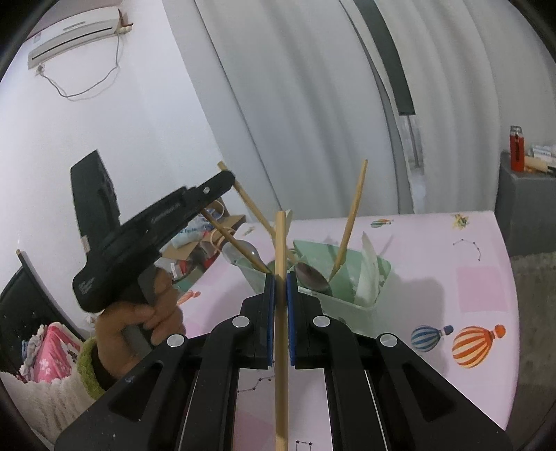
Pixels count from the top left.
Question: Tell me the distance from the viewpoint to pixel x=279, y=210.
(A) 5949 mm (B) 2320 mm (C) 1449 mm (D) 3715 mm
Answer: (C)

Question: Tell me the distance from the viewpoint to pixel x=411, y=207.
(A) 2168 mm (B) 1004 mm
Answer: (B)

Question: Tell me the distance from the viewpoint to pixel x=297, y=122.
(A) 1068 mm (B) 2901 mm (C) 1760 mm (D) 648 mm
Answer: (A)

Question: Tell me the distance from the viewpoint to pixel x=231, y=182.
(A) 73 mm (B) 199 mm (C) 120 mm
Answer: (B)

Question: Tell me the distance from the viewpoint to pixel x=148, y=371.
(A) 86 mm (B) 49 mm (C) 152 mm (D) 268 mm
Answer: (B)

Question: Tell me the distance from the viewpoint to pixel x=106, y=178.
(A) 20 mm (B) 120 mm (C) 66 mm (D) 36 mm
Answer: (B)

